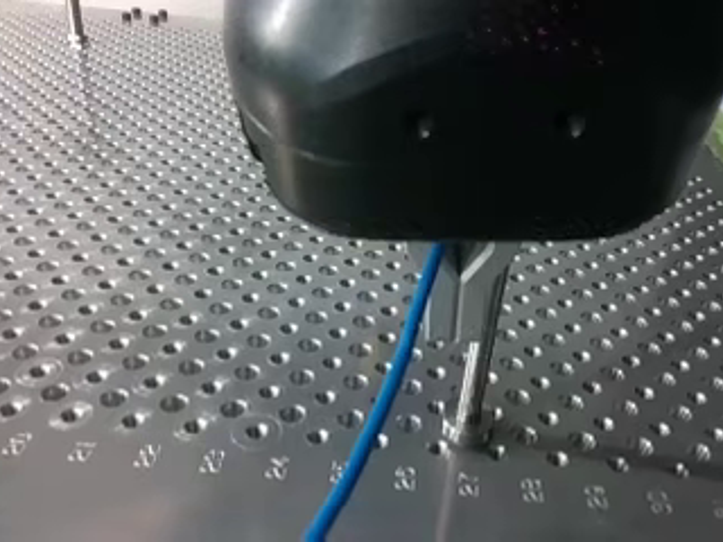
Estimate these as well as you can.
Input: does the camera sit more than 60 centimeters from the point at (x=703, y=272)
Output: no
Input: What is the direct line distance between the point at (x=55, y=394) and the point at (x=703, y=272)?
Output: I'd say 30.0 centimeters.
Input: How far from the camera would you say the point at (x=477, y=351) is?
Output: That's 21.1 centimeters.
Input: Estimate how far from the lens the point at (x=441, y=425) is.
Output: Roughly 23.3 centimeters.
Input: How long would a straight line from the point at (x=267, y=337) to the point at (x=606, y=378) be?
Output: Straight line: 13.4 centimeters.
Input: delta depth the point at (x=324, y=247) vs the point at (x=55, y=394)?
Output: Close to 10.0 centimeters.
